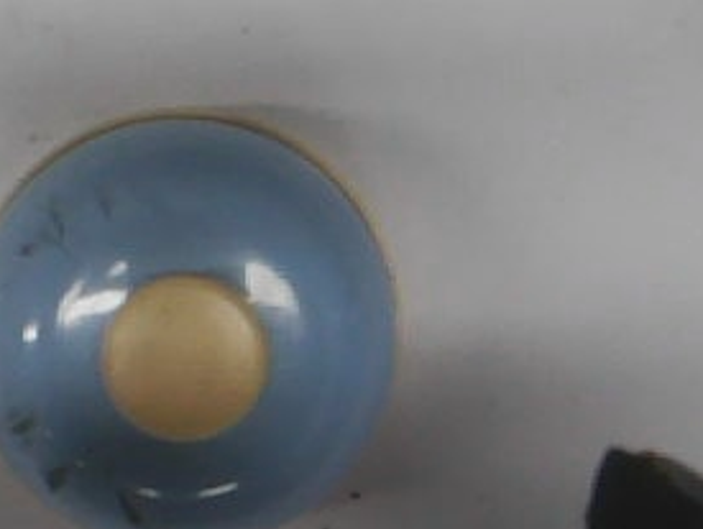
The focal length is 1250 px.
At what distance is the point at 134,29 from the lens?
0.188 metres

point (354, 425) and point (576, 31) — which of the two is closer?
point (354, 425)

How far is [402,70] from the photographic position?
0.639 ft

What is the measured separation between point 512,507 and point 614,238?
4.4cm

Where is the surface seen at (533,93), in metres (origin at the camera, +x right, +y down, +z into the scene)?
(0.028, -0.026, 0.198)

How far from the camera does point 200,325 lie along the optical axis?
149 mm

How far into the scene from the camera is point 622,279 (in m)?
0.201

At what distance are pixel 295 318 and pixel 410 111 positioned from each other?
0.176 feet

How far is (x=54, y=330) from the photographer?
15.0cm

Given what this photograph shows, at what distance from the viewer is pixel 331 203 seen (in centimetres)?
16.4

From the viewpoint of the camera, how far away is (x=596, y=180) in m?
0.200

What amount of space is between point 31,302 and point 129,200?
18 millimetres

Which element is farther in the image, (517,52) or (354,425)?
(517,52)

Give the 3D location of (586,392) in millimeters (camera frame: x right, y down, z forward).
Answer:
(36, 20, 201)

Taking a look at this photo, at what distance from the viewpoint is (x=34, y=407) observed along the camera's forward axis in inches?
5.95

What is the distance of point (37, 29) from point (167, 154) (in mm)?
43

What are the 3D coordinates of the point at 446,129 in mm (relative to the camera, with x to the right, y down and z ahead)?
(14, -21, 196)

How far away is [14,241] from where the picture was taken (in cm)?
15.6

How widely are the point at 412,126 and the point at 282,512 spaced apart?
6.6 centimetres

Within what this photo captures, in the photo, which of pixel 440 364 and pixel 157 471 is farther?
pixel 440 364

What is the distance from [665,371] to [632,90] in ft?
0.144
